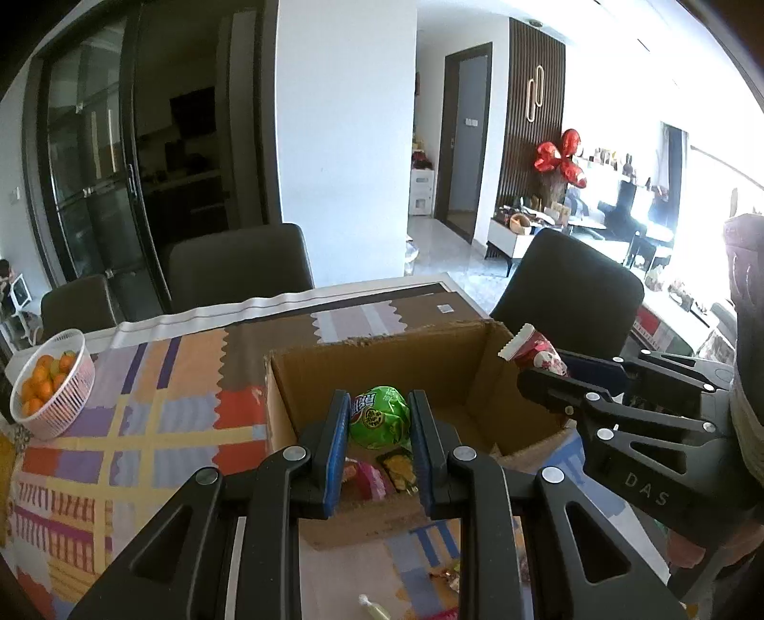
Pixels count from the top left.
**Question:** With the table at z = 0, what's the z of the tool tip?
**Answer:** 22cm

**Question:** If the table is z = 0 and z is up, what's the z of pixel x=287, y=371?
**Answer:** 13cm

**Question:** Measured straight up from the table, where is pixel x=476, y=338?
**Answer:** 13cm

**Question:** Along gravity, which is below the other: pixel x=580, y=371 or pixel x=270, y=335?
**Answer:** pixel x=270, y=335

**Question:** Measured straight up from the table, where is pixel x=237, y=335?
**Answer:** 0cm

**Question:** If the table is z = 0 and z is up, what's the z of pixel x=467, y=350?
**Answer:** 12cm

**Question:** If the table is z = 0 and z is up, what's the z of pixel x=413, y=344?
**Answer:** 14cm

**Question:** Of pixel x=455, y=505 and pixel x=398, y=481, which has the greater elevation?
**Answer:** pixel x=455, y=505

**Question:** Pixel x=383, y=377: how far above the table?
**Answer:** 10cm

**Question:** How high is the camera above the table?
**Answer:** 32cm

